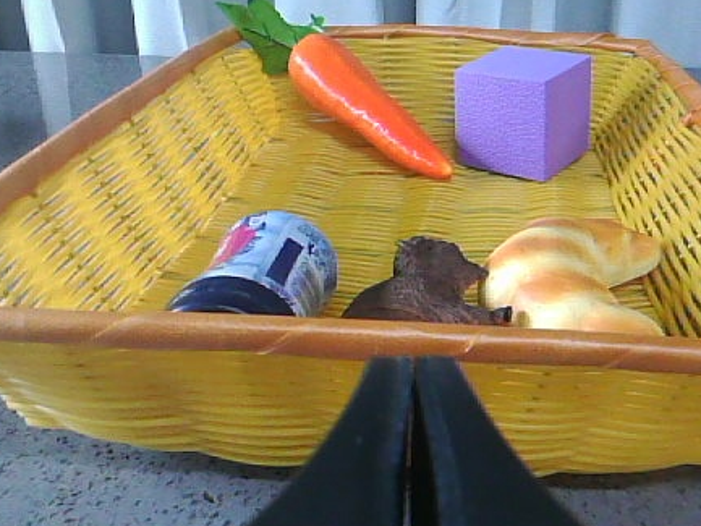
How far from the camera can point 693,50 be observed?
68.7cm

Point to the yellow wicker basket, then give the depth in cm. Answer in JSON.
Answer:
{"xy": [44, 177], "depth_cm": 30.9}

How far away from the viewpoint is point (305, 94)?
0.496 metres

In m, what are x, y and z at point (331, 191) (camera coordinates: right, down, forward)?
(-0.011, -0.040, 0.442)

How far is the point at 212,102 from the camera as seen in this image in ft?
1.516

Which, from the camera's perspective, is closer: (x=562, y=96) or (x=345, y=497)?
(x=345, y=497)

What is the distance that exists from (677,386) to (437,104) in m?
0.349

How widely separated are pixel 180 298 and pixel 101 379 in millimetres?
39

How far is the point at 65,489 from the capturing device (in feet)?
0.886

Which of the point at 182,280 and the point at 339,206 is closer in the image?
the point at 182,280

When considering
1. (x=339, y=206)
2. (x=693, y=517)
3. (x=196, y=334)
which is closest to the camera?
(x=196, y=334)

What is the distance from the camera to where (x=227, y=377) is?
0.226 metres

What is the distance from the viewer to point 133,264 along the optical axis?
1.137 ft

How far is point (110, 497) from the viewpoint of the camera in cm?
26.6

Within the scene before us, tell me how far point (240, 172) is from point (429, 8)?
0.331m

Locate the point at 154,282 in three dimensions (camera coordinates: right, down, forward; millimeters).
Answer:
(-85, 8, 357)

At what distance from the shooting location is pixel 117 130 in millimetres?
365

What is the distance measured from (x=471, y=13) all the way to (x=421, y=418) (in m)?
0.662
